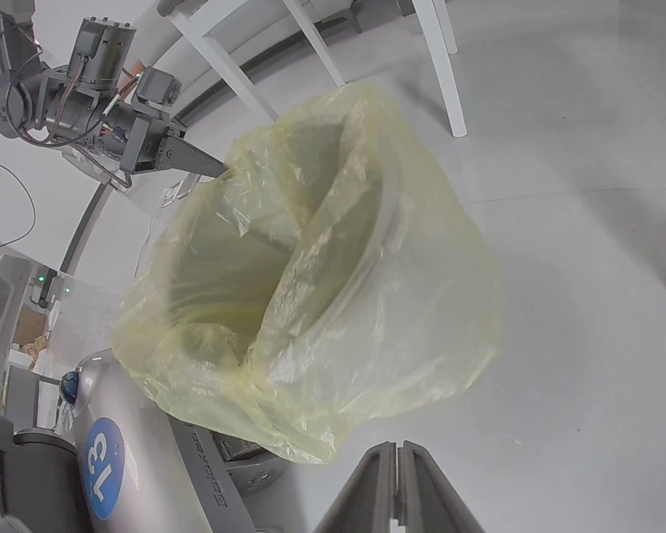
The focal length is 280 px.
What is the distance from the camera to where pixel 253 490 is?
12.33 inches

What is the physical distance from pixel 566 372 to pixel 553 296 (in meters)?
0.094

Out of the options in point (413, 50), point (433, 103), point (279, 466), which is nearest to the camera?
point (279, 466)

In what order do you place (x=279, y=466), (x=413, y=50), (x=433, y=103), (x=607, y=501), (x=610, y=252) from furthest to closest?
(x=413, y=50), (x=433, y=103), (x=279, y=466), (x=610, y=252), (x=607, y=501)

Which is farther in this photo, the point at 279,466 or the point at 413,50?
the point at 413,50

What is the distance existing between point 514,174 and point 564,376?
306 mm

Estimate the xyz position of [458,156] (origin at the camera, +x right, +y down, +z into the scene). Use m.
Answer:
(0.211, -0.198, 0.445)

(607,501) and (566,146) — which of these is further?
(566,146)

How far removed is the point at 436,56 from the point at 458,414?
49.6cm

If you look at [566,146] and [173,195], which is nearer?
[566,146]

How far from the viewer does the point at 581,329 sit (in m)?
0.234

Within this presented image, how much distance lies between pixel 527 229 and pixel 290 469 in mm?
485

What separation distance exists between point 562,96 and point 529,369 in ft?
1.695

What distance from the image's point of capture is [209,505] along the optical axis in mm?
175

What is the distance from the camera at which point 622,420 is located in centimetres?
16.5

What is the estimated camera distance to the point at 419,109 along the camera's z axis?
0.562 meters

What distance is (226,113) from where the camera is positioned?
1342mm

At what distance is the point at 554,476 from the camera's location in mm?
183

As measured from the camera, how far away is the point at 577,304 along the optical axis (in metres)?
0.247

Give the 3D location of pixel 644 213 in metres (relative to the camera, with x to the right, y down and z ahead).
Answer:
(0.407, -0.089, 0.231)

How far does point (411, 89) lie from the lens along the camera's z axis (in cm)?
61.8

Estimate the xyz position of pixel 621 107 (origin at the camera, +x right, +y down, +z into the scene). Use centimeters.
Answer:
(49.1, -31.4, 30.4)

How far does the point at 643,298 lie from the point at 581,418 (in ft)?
0.540
